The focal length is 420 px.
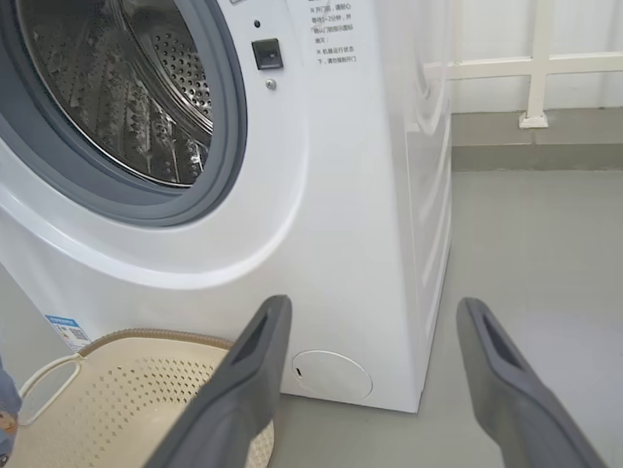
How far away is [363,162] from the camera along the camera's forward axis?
329mm

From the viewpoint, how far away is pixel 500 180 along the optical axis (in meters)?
1.00

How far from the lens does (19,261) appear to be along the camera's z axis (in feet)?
1.96

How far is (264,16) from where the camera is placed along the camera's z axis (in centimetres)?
30.9

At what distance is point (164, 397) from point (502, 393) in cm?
63.3

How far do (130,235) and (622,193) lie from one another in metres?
0.96

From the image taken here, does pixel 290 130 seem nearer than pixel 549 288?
Yes

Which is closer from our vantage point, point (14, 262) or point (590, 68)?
point (14, 262)

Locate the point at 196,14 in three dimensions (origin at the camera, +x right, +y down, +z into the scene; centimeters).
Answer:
(-8.5, -16.3, 32.1)

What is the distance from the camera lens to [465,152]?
1.01m

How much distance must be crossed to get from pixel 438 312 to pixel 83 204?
506 millimetres

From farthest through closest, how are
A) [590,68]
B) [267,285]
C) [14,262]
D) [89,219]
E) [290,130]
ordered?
[590,68] > [14,262] > [89,219] > [267,285] > [290,130]

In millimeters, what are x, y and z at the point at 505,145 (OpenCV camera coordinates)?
(479, -218, 986)

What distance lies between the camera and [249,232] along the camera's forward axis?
0.44 m

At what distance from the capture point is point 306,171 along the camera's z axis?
0.36 meters

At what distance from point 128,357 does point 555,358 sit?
1.928ft

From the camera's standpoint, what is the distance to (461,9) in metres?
0.91

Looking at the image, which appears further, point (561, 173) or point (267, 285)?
point (561, 173)

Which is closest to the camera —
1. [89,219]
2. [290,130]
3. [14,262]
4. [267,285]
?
[290,130]

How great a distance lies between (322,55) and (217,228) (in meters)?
0.23

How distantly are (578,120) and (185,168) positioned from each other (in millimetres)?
973

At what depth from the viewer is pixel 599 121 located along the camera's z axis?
0.99 meters

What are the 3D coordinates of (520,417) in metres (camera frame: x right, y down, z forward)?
(0.035, 0.031, 0.066)
